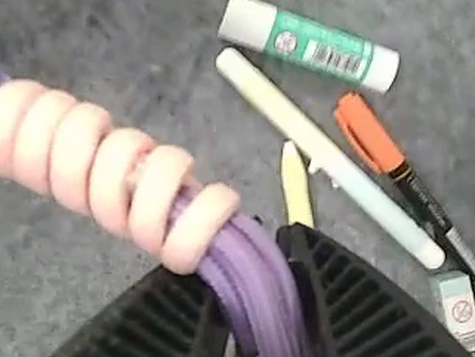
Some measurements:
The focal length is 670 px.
Longest side of the glue stick — how long? I need it in mm. Return JSON. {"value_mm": 84}
open gripper how much for the glue stick? I need it in mm. Return JSON. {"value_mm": 20}
